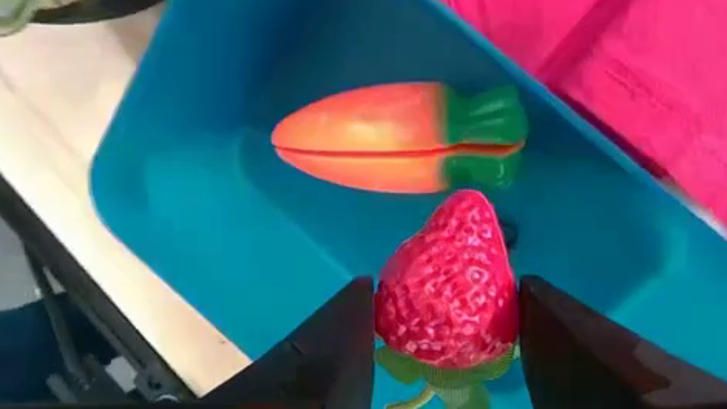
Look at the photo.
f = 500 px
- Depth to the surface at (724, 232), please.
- approximately 16.8 cm
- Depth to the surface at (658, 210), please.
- approximately 17.3 cm
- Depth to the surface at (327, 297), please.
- approximately 21.7 cm
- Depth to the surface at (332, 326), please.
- approximately 8.0 cm
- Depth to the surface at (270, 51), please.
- approximately 19.9 cm
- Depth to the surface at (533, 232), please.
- approximately 19.2 cm
